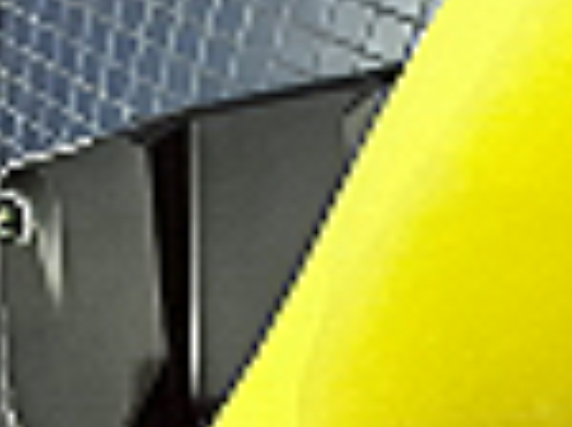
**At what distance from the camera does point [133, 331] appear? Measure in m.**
Around 0.596 metres.

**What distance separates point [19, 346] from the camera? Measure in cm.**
About 69.7 centimetres.

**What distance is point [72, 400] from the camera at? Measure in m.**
It's about 0.652 metres away.

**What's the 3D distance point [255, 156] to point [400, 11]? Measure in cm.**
Somewhere around 27.8 centimetres.

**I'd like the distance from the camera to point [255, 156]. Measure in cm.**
I'd estimate 56.1 centimetres.

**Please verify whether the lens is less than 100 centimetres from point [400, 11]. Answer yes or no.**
Yes

